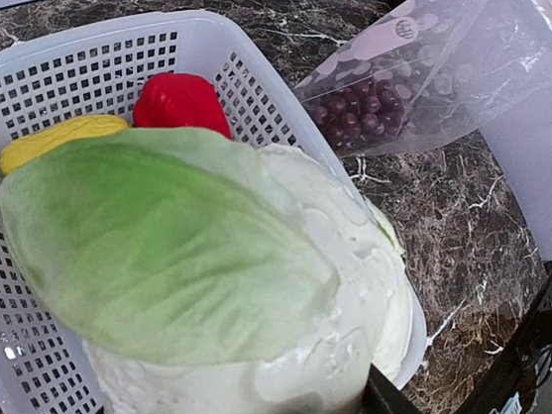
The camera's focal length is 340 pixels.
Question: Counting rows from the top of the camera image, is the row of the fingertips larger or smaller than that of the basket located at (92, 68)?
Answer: larger

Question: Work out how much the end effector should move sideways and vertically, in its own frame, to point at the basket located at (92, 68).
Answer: 0.134 meters left and 0.084 meters up

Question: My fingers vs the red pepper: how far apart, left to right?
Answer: 0.062 meters left

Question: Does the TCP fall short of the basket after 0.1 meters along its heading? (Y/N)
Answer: Y

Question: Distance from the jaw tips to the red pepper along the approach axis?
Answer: around 0.211 meters

